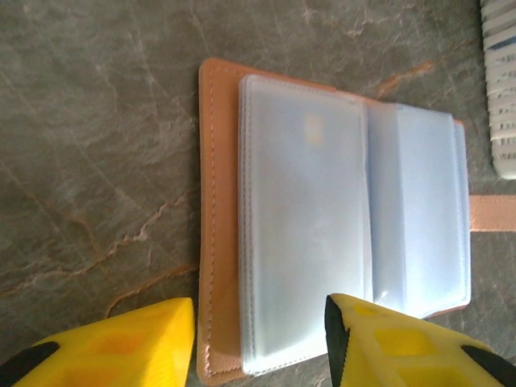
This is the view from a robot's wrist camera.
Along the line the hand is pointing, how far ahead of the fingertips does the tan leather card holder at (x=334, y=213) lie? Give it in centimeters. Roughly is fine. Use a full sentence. The tan leather card holder at (x=334, y=213) lies ahead of the gripper tips, along the gripper axis, by 3 cm.
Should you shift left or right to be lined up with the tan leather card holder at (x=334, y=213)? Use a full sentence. With the gripper as reference, the tan leather card holder at (x=334, y=213) sits to the right.
